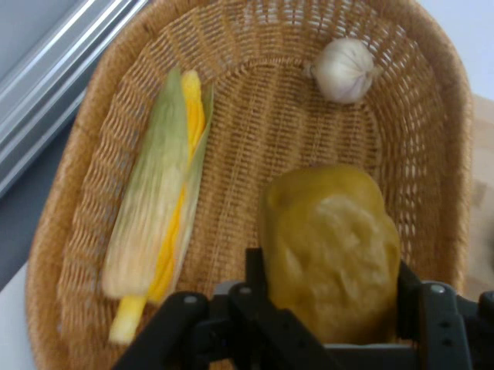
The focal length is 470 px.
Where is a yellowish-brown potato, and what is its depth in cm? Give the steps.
Location: (331, 247)
Edge pixels: (262, 253), (400, 253)
Size in pixels = 400 - 262 = 138 px
Actual size ~ 4.4 cm
Depth = focal length * actual size / size in pixels = 470 * 4.4 / 138 = 15.0 cm
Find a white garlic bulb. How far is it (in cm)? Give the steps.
Location: (345, 69)
Edge pixels: (319, 89), (370, 53)
Size in pixels = sqrt((370 - 319)**2 + (89 - 53)**2) = 62 px
Actual size ~ 4.5 cm
Depth = focal length * actual size / size in pixels = 470 * 4.5 / 62 = 34.1 cm
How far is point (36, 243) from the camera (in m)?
0.298
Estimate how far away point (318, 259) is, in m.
0.141
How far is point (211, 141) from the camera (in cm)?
38.3
